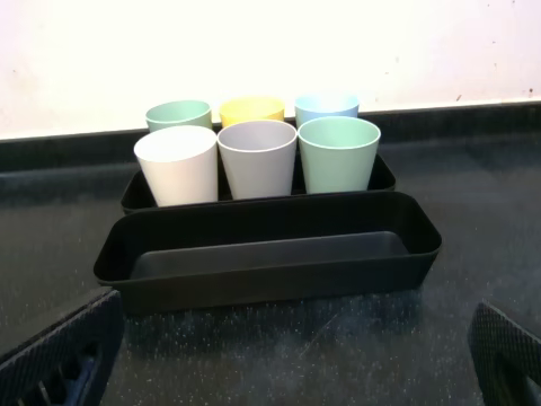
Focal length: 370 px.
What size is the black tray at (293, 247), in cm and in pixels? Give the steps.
Actual size ≈ 27.0 cm
Opposite edges: (94, 265), (439, 234)
Size in pixels = sqrt((439 - 94)^2 + (265 - 234)^2) = 346 px
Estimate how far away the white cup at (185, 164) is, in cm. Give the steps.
Actual size ≈ 6.8 cm
Opposite edges: (142, 169), (216, 161)
Size in pixels = sqrt((216 - 142)^2 + (169 - 161)^2) = 74 px
Distance = focal length * actual size / size in pixels = 370 * 6.8 / 74 = 34.0 cm
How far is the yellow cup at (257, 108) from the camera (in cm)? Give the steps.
Actual size ≈ 8.0 cm
Opposite edges: (220, 113), (283, 106)
Size in pixels = sqrt((283 - 220)^2 + (113 - 106)^2) = 63 px
Distance = focal length * actual size / size in pixels = 370 * 8.0 / 63 = 47.0 cm
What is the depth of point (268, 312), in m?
0.285
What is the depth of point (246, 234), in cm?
34.7
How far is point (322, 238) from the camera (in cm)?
35.4
